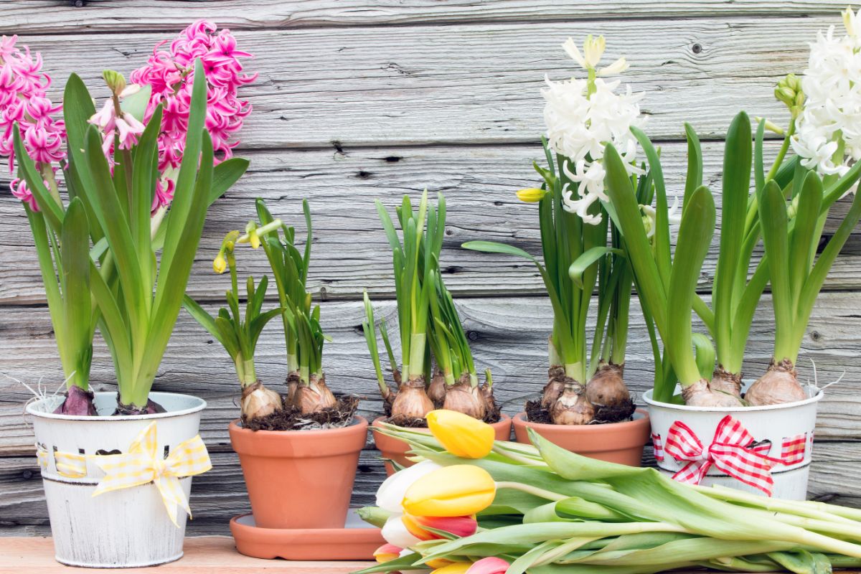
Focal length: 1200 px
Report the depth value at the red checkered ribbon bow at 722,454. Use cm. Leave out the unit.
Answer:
97.4
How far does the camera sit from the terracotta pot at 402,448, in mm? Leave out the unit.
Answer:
1042
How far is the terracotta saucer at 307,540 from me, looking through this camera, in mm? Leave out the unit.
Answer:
1056
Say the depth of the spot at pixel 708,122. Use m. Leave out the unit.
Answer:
1.177
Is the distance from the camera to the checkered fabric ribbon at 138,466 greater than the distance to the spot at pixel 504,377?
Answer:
no
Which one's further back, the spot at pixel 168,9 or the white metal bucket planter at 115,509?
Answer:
spot at pixel 168,9
